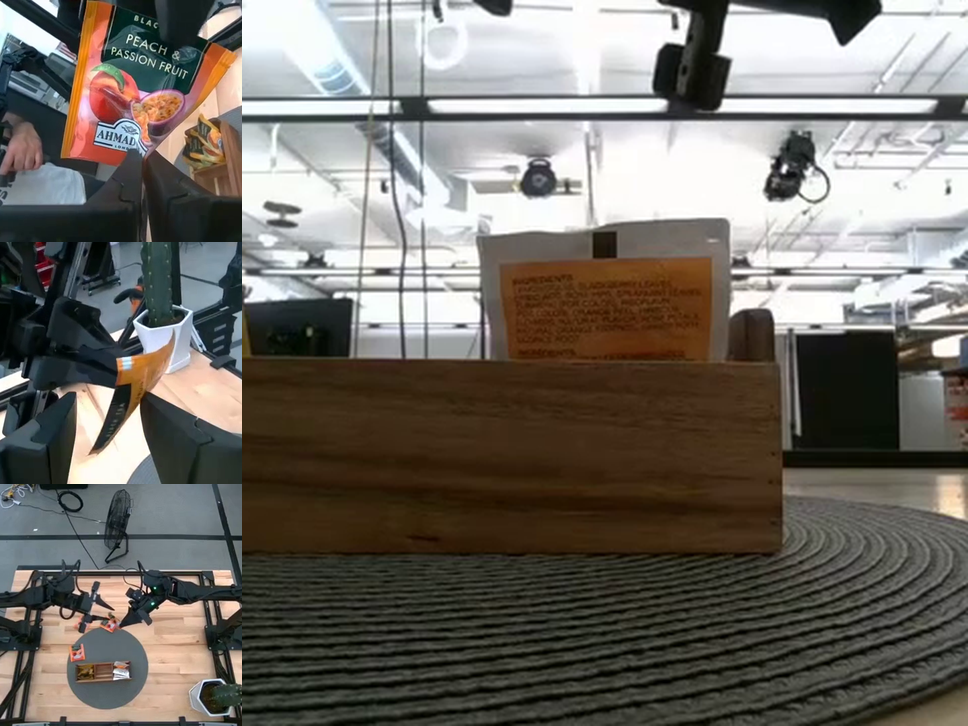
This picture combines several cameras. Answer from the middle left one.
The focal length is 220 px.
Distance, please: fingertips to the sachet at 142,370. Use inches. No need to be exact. 1in
